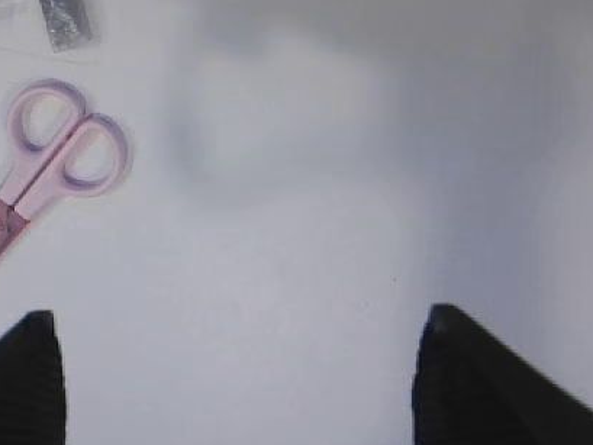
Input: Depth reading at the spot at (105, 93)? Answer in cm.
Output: ~28.8cm
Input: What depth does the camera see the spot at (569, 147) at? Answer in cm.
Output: ~29.0cm
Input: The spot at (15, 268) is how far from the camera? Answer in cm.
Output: ~30.5cm
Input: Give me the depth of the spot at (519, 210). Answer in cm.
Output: ~29.5cm
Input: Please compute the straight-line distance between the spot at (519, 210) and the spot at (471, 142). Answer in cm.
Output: ~3.4cm
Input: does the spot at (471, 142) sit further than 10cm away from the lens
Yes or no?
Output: yes
